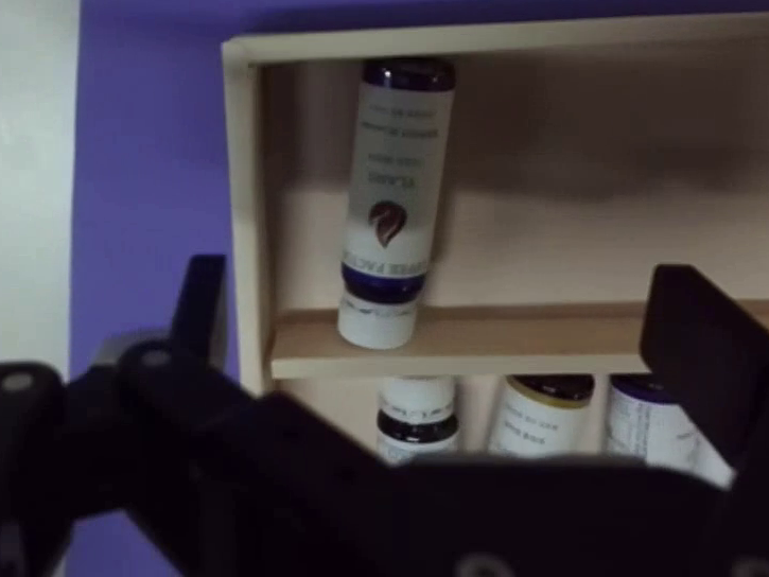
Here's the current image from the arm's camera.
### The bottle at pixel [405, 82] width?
2.3 centimeters.

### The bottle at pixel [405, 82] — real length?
8.0 centimeters.

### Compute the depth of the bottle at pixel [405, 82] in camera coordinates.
19.1 centimeters.

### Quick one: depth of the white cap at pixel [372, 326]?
21.2 centimeters.

